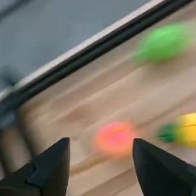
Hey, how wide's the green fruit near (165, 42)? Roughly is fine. approximately 47 mm
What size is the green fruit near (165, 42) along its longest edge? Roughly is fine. approximately 97 mm
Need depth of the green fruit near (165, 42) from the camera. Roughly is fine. approximately 274 mm
